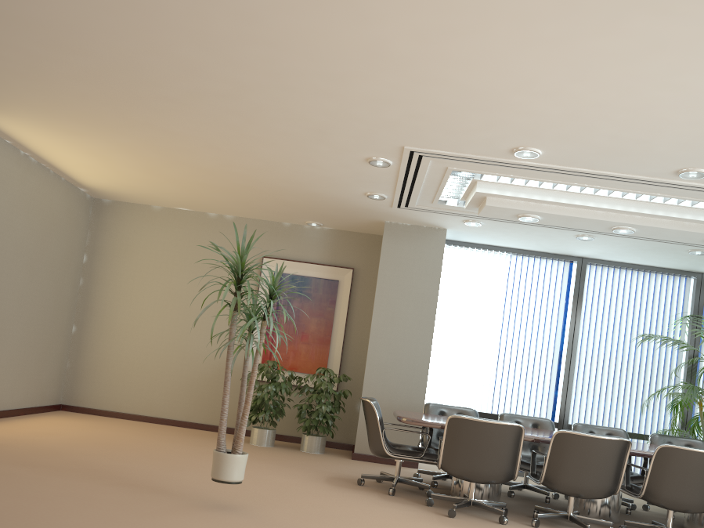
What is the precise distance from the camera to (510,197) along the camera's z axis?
669 centimetres

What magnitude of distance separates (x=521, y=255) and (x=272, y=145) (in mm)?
4493

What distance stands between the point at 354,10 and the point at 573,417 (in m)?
6.99

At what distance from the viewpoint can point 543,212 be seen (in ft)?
22.2

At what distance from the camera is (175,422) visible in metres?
9.42

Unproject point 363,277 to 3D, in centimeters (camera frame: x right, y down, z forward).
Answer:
(16, 20, 972)

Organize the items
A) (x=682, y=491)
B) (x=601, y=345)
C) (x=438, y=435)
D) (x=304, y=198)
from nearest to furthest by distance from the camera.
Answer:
(x=682, y=491), (x=438, y=435), (x=304, y=198), (x=601, y=345)

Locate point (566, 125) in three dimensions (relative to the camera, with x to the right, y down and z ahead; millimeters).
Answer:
(1535, -981, 5078)

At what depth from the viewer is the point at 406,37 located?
4.12 meters

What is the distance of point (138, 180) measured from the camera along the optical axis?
8.53 meters

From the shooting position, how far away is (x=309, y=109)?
17.8 feet

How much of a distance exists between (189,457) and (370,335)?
2827 millimetres

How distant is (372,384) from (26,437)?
3971 mm

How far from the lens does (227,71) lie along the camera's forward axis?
16.2ft

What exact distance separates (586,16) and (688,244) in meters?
5.13

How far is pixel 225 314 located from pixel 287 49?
18.8 feet

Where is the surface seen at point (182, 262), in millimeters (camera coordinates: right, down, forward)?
(-2403, -12, 9787)

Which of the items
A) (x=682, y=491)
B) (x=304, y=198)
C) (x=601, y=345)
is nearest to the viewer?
(x=682, y=491)

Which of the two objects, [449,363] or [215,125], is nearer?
[215,125]

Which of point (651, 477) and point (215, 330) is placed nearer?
point (651, 477)

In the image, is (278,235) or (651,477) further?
(278,235)

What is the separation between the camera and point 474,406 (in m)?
9.31

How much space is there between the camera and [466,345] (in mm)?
9393
